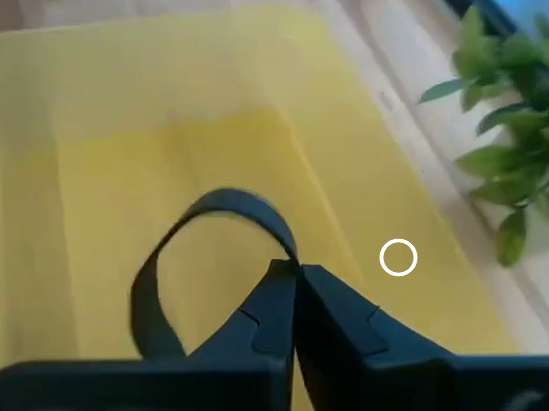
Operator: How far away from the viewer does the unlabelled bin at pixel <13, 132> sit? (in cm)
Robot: 20.8 cm, roughly.
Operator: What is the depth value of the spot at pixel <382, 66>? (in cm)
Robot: 29.2 cm or so.
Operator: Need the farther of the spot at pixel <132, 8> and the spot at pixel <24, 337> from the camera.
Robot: the spot at pixel <132, 8>
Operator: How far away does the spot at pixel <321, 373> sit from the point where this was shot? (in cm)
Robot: It's 7.9 cm away.
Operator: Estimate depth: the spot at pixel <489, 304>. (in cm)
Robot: Somewhere near 20.5 cm.
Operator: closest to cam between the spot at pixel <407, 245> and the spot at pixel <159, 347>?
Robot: Closer: the spot at pixel <159, 347>
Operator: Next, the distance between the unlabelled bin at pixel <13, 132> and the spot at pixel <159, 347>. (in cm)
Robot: About 14.1 cm, straight-line.
